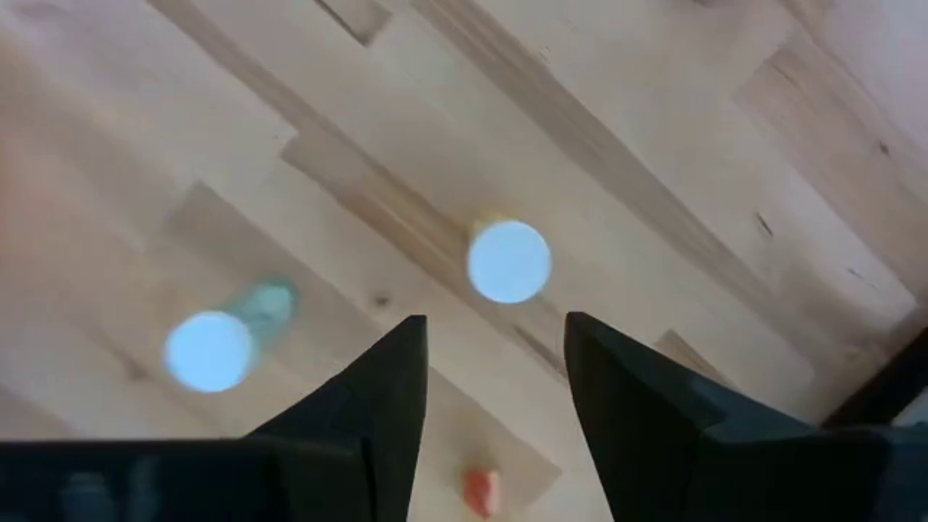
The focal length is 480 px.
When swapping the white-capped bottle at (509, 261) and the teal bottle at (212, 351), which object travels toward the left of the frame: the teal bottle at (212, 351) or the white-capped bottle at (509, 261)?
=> the white-capped bottle
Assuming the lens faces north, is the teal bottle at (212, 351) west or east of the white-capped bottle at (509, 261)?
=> west
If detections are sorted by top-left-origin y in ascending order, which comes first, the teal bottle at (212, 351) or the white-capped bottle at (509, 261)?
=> the white-capped bottle
